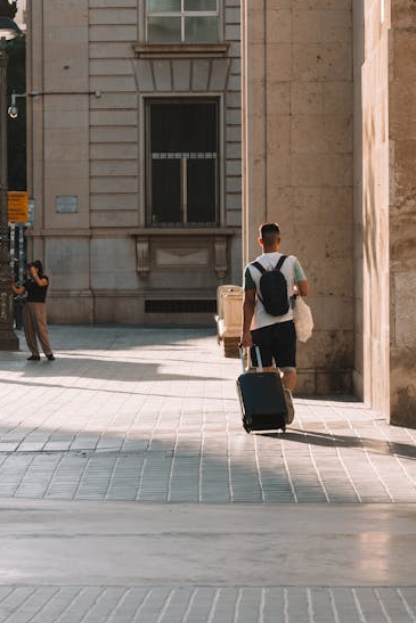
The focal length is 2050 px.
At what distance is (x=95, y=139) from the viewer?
151ft

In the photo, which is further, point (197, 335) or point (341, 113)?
point (197, 335)

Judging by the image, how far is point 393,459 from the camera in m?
14.2

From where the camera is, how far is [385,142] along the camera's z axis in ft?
54.1

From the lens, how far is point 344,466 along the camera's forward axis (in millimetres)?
13880

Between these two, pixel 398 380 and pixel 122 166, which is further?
pixel 122 166

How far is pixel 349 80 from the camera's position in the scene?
21.9m

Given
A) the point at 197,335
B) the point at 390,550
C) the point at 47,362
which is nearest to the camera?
the point at 390,550

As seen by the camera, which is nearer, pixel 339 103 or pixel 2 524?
pixel 2 524

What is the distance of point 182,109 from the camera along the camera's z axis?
47.0 m

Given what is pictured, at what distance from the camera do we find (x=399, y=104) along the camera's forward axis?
52.6 feet

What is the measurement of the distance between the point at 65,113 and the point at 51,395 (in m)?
24.7

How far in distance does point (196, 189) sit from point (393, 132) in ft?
102

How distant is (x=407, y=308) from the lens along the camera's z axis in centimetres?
1607

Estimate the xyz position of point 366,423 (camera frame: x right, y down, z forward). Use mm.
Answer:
(1308, 922, 16925)

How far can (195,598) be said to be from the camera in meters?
8.53

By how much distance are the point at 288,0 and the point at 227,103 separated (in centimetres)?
2445

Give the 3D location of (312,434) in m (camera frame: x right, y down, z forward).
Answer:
(0.83, 0.98, 16.26)

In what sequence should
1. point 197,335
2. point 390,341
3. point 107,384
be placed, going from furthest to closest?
point 197,335
point 107,384
point 390,341

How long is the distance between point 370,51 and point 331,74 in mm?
3447

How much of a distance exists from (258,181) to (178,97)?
25011 mm

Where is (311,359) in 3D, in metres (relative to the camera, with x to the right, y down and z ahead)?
(1.08, 0.50, 21.42)

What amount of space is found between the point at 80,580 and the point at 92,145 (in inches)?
1475
